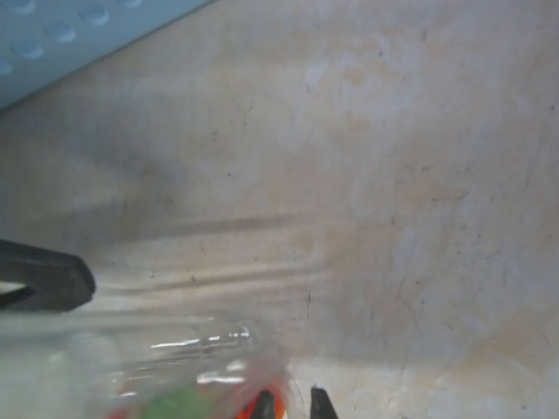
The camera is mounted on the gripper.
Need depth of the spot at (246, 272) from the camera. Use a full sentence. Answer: The spot at (246, 272) has a depth from the camera of 12.0 cm.
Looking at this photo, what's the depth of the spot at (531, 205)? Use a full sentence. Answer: Along the camera's viewing axis, the spot at (531, 205) is 10.2 cm out.
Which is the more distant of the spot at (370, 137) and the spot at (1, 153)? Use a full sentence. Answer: Between the spot at (370, 137) and the spot at (1, 153), the object deeper in the scene is the spot at (1, 153).
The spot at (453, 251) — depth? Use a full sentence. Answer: The spot at (453, 251) lies at roughly 10.7 cm from the camera.
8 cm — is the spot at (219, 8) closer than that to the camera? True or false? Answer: False
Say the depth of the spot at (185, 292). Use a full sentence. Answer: The distance from the camera to the spot at (185, 292) is 12.4 cm.
